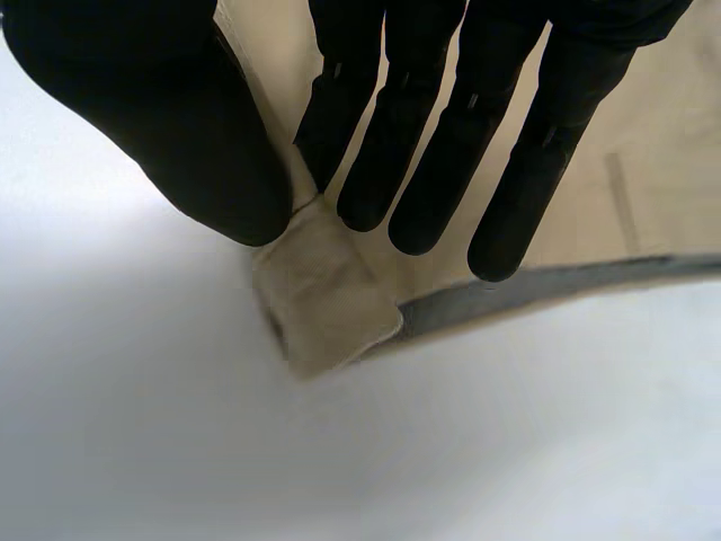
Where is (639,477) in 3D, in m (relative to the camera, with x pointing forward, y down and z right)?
(0.202, 0.097, 0.130)

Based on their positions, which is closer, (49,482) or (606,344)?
(49,482)

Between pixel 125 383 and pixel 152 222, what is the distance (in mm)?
68

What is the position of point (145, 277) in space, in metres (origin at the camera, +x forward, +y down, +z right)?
(0.188, 0.005, -0.090)

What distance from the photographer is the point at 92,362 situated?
0.594 feet

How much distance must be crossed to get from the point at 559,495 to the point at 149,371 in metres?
0.18

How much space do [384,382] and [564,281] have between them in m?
0.10

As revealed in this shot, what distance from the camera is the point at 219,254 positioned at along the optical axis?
0.632 feet

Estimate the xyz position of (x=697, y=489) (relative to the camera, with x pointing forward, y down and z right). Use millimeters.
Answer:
(210, 106, 163)

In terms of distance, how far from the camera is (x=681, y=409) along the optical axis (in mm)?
220

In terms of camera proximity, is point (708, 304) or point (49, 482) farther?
point (708, 304)

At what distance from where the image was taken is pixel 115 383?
181mm

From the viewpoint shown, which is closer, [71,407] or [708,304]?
[71,407]

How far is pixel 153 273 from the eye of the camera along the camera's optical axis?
0.19 meters

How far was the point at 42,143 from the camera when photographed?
0.19 m

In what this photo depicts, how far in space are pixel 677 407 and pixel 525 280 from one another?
104 mm

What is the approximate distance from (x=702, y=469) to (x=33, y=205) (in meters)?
0.33

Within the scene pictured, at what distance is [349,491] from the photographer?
0.18 meters

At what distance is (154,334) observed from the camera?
0.606ft

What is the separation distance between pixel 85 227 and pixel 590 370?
0.783ft

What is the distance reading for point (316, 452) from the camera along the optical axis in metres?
0.18
